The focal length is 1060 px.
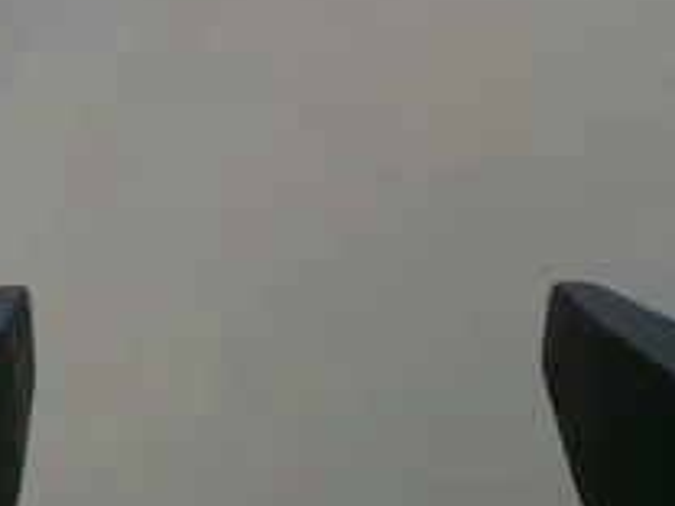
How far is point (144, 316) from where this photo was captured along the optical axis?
217 mm

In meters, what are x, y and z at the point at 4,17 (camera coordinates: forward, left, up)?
(0.299, 0.098, 0.069)

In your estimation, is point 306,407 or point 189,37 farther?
point 189,37

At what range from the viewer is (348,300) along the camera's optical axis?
198mm

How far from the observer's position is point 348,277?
20.1cm

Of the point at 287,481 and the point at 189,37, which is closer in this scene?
the point at 287,481

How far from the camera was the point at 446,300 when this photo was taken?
190 millimetres

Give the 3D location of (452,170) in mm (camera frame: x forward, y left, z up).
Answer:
(204, -21, 16)

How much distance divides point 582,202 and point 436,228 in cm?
2.6

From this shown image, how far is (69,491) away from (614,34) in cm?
13.5

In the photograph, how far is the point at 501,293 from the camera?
186mm

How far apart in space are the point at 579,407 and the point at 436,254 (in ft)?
0.306

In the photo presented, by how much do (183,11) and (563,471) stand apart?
0.156 metres

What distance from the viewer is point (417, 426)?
0.588ft

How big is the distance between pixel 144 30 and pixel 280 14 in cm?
4.1

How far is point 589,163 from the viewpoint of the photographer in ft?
0.632

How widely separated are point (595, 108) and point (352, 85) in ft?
0.175

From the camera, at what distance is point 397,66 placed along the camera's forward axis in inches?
8.85

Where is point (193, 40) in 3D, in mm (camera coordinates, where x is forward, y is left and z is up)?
(259, 36, 53)

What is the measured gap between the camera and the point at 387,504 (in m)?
0.175
